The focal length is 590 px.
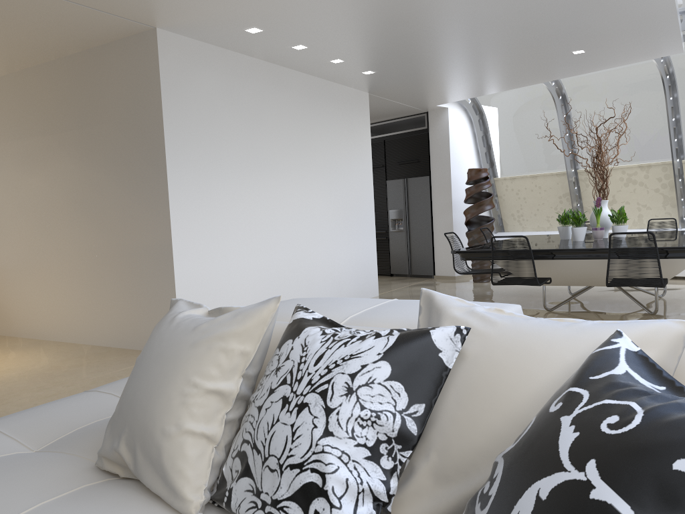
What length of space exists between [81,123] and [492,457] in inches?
226

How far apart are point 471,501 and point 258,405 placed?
56cm

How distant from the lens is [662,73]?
26.4 feet

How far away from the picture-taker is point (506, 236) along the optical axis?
533 centimetres

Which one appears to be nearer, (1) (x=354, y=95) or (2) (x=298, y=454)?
(2) (x=298, y=454)

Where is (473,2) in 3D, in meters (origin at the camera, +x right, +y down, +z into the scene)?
(1.11, -2.14, 4.99)

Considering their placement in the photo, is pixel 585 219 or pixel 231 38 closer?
pixel 231 38

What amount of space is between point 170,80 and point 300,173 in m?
2.06

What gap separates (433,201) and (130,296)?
6045mm

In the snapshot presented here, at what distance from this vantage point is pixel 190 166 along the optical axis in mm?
5516

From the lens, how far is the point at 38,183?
20.7 ft

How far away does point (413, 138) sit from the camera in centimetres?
1051

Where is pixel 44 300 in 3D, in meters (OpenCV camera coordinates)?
(-3.23, 0.47, 6.42)

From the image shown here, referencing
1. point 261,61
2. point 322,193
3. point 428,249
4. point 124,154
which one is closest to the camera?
point 124,154

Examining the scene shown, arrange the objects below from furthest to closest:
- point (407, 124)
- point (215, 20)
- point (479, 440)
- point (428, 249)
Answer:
point (407, 124)
point (428, 249)
point (215, 20)
point (479, 440)

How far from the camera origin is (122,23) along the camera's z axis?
16.6ft

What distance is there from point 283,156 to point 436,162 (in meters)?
4.20

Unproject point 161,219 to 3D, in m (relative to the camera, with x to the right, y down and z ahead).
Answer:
(-1.63, -0.34, 5.36)

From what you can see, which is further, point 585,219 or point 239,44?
point 585,219

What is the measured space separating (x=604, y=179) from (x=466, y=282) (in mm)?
3368

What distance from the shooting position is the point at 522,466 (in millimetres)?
894

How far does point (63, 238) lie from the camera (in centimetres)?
615

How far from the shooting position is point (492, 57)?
6.82m
